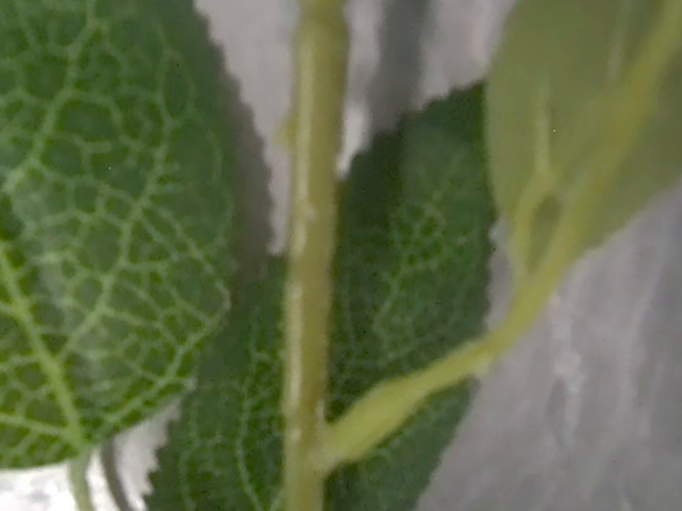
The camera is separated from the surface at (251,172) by 3 inches.
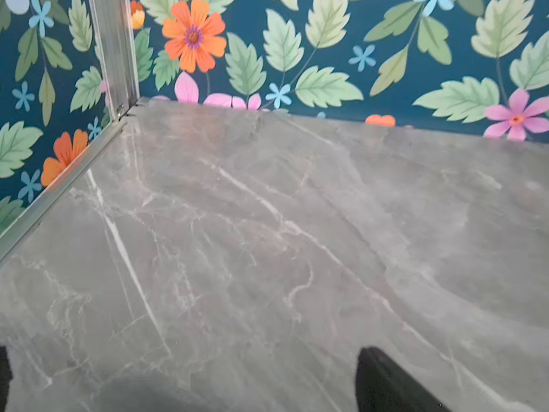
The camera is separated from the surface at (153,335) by 9 inches.
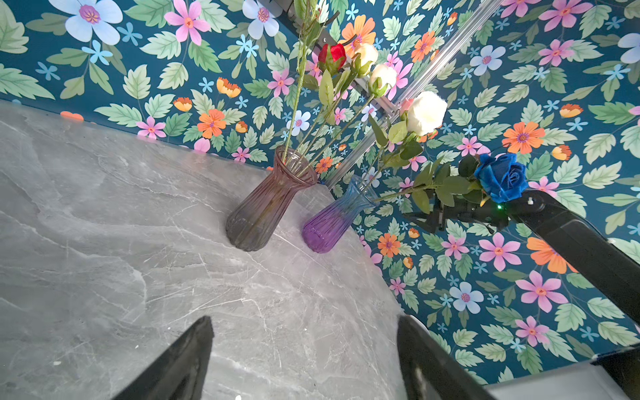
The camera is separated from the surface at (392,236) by 36 inches.
